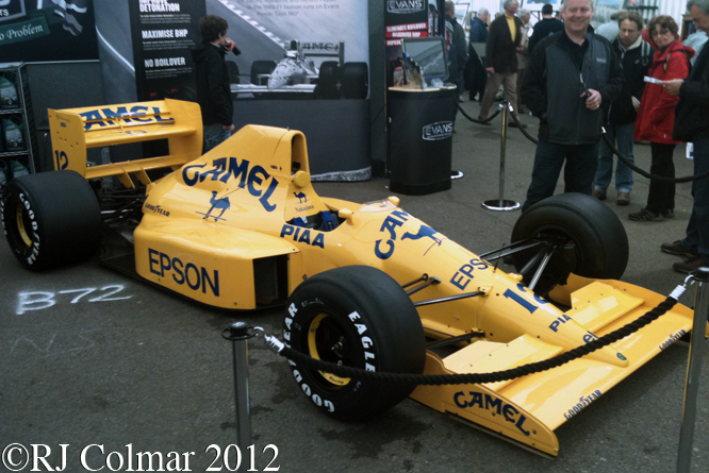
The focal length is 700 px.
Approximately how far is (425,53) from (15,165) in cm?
440

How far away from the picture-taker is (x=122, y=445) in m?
3.11

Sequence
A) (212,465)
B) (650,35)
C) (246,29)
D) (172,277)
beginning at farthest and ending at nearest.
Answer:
1. (246,29)
2. (650,35)
3. (172,277)
4. (212,465)

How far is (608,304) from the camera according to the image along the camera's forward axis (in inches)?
152

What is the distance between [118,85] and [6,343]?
3.75 m

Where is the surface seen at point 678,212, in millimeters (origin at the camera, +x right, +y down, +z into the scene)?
(3139, -237, 6785)

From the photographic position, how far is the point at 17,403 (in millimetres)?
3459

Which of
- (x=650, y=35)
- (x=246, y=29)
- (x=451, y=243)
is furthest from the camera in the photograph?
(x=246, y=29)

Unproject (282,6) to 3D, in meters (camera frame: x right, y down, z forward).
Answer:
(-0.78, -2.50, 7.61)

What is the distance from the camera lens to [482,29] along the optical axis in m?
15.5

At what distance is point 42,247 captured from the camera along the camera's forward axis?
4988 millimetres

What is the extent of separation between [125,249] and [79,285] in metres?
0.72

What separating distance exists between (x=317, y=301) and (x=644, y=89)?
4.68 metres

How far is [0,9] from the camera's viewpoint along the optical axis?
6926mm

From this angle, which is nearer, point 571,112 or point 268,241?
point 268,241

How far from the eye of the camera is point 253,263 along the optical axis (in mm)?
4262

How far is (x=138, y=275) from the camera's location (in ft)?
16.3

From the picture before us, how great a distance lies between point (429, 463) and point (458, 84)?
948 cm

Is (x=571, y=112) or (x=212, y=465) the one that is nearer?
(x=212, y=465)

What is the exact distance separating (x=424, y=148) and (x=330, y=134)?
3.91ft

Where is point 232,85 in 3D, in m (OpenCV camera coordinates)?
(-1.36, -1.68, 7.80)

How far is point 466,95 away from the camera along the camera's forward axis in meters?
16.2

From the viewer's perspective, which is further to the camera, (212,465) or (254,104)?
(254,104)
